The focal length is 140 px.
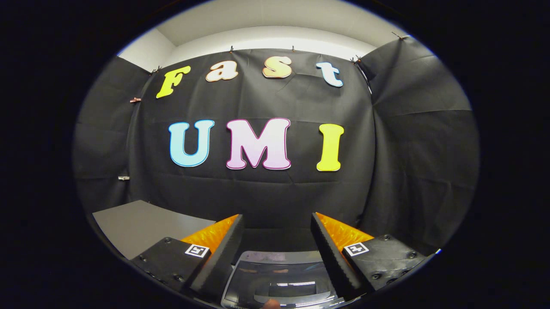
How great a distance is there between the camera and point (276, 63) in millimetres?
735

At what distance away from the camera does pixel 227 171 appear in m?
0.736

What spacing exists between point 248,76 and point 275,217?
999 millimetres

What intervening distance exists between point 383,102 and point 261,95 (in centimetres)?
81.1

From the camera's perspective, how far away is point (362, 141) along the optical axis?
758 mm

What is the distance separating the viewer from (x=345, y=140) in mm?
765

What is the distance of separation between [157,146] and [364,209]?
1494 mm

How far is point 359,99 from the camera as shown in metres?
0.772

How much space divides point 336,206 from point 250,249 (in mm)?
634

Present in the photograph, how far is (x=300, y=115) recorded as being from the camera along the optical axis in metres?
0.751

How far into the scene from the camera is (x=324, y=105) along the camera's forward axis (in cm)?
76.0

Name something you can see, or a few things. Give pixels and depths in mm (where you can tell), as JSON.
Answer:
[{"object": "washing machine", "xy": [279, 283]}, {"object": "black cloth wall", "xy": [275, 197], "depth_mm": 744}, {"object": "grey tabletop", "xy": [142, 225]}]

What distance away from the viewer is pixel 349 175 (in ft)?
2.490

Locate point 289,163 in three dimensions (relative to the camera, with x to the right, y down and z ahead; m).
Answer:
(0.065, 0.017, 0.748)

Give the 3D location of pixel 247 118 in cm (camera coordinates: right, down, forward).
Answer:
(-16.8, -27.0, 73.7)
